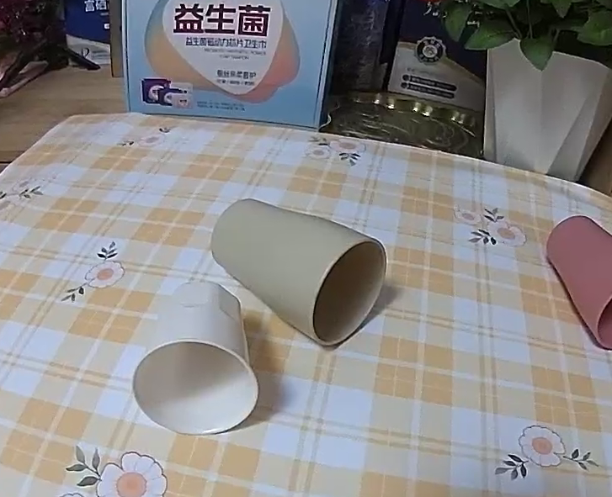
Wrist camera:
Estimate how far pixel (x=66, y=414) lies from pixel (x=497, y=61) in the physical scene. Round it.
It comes to 0.51 meters.
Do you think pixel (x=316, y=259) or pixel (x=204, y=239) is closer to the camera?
That would be pixel (x=316, y=259).
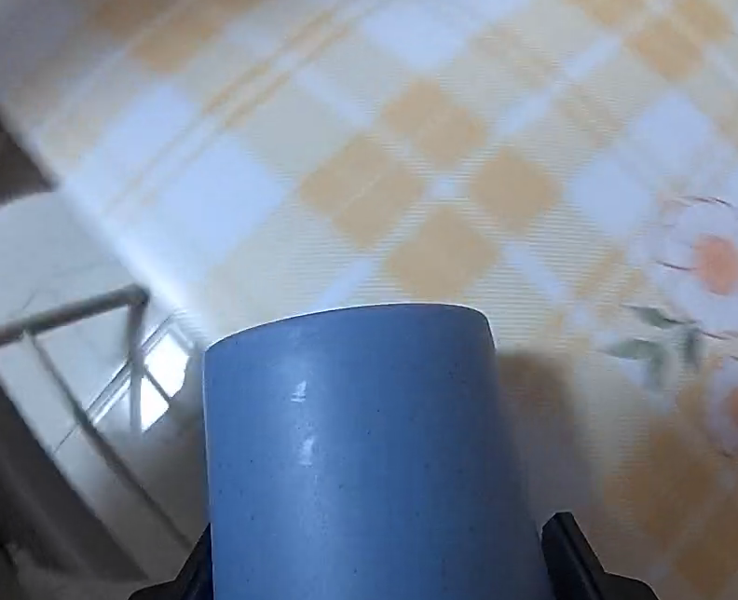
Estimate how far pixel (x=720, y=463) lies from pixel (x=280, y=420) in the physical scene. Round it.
It comes to 0.12 meters.
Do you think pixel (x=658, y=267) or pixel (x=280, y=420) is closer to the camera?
That would be pixel (x=280, y=420).
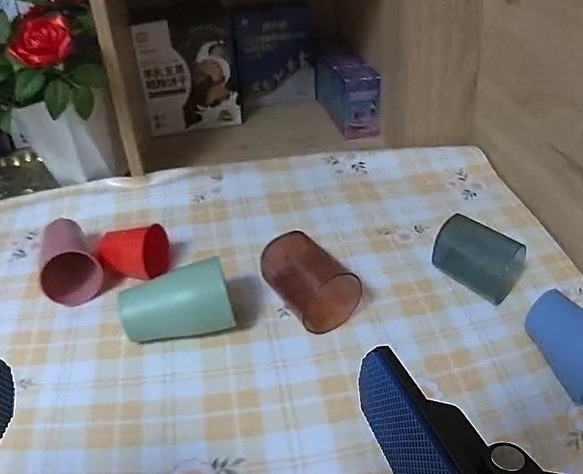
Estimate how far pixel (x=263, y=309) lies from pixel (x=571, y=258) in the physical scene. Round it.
It comes to 0.40 meters.
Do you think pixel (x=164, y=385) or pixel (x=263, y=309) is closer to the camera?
That would be pixel (x=164, y=385).
